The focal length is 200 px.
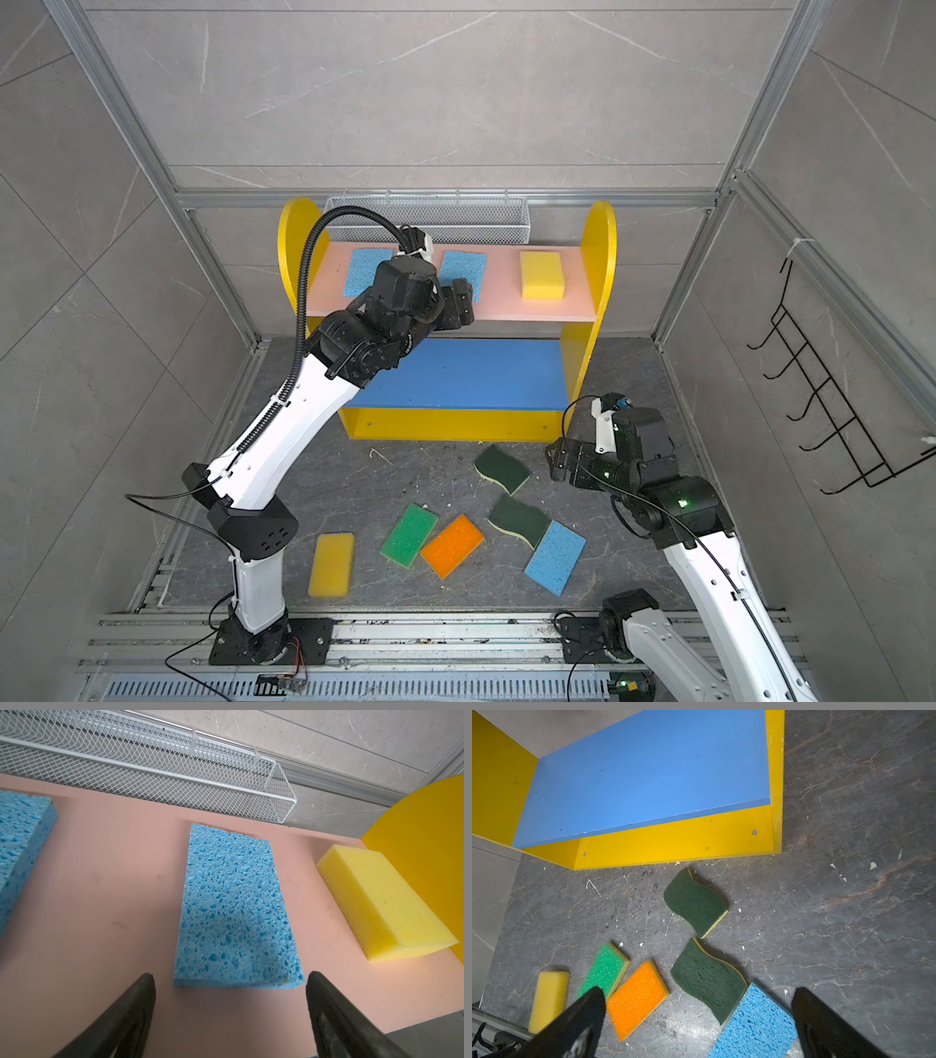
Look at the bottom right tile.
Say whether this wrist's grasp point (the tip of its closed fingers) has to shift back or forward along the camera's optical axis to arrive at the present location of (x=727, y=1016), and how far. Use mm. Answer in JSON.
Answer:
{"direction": "forward", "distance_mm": 187}

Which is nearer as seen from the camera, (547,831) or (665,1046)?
(665,1046)

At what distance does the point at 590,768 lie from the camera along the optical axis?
0.340 m

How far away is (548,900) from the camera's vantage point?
525 mm

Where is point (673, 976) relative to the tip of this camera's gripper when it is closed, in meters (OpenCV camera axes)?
(-0.048, 0.094, 0.227)

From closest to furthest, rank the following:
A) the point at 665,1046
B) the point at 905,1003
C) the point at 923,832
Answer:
the point at 905,1003 → the point at 923,832 → the point at 665,1046

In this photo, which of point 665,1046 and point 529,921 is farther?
point 529,921

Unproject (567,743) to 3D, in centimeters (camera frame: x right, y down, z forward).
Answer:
(-42.3, -40.8, 58.9)

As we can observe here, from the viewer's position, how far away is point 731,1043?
27.5 centimetres

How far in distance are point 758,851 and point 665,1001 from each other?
0.292m

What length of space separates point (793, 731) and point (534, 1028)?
0.764m

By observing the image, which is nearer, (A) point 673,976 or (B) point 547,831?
(A) point 673,976

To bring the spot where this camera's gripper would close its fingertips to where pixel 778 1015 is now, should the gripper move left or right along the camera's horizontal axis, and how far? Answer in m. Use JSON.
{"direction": "right", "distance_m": 0.103}

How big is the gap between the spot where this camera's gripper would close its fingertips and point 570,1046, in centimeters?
5.1

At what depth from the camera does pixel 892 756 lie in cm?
30.4

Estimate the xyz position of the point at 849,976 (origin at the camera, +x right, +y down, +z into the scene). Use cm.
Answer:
(19.0, 11.4, 26.0)

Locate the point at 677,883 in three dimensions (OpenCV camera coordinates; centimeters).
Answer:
(-5.0, -0.2, 36.0)

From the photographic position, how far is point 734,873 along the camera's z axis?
35.0 cm

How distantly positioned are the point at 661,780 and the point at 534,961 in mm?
541

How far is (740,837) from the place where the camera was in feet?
1.145

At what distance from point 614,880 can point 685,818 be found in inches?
11.24

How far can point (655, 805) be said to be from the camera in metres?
0.260

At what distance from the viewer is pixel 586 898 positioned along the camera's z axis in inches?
18.53

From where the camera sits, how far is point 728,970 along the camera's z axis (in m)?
0.294

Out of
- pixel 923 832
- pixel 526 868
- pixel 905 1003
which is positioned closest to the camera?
pixel 905 1003

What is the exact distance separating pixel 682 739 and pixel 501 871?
78.7 centimetres

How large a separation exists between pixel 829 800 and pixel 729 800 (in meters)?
0.206
